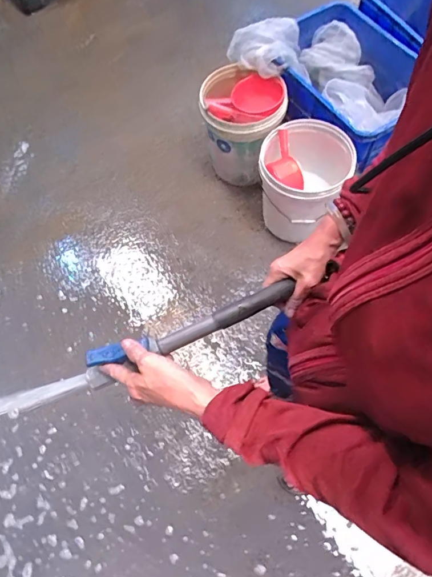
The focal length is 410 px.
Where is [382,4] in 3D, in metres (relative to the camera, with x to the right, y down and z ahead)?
(0.760, -1.295, 1.890)

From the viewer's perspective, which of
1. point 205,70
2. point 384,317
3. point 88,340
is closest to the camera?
point 384,317

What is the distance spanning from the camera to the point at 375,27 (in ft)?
5.87

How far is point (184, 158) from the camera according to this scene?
77.13 inches

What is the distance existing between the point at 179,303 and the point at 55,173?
3.000 feet

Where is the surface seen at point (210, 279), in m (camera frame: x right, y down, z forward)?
(-0.020, -0.037, 1.613)

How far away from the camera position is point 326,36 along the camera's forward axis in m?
1.75

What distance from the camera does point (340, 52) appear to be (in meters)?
1.67

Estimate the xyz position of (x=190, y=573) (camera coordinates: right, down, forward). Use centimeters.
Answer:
(-7.5, 82.7, 119.5)

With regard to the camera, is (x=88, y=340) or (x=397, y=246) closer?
(x=397, y=246)

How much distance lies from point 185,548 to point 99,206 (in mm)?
1352

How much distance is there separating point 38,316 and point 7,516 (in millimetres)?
677

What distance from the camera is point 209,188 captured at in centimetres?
187.5

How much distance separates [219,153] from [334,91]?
0.48 meters

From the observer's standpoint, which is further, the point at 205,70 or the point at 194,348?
the point at 205,70

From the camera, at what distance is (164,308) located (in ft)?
5.10

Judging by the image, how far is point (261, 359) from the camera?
1.46m

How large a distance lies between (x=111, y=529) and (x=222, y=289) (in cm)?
87.4

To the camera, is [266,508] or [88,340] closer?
[266,508]

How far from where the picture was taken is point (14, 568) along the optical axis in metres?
1.23

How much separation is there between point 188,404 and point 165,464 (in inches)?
40.66

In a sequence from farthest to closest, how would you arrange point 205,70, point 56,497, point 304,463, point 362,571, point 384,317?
point 205,70 → point 56,497 → point 362,571 → point 304,463 → point 384,317

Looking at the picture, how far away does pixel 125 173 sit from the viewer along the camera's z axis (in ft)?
6.29
